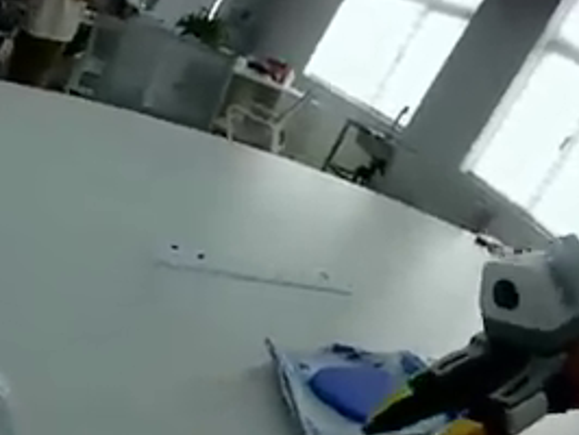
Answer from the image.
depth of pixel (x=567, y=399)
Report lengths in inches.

10.8 inches.

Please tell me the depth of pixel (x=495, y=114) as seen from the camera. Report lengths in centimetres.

278.8 centimetres.

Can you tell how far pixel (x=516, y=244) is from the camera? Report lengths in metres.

2.492 metres.

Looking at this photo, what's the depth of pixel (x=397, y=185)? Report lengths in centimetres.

318.3 centimetres.

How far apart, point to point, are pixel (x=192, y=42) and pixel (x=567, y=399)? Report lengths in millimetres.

1608 millimetres.

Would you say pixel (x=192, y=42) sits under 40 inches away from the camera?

No.

